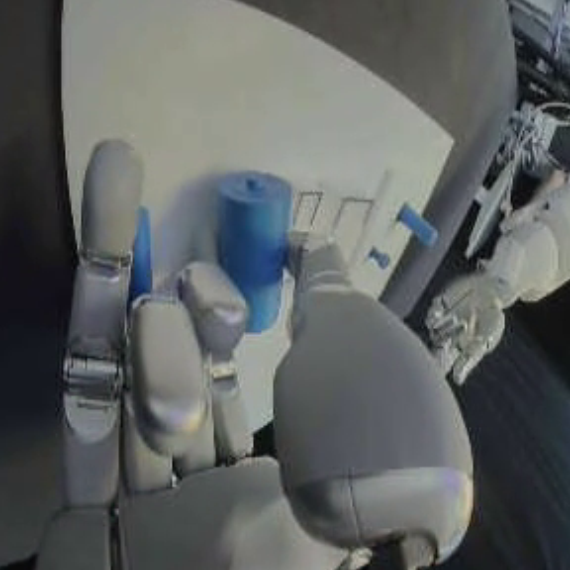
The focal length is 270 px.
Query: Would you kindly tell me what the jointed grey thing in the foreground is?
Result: It is a robotic hand with jointed fingers and a thumb.
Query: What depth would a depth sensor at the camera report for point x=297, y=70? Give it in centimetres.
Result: 11.0 cm.
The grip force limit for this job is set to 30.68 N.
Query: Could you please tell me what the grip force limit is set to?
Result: 30.68 N
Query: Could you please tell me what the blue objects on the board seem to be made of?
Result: Probably plastic
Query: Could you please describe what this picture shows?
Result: A grey robotic hand reaches over a pale board holding several blue pieces, with another robotic hand visible at the right against a dark background.
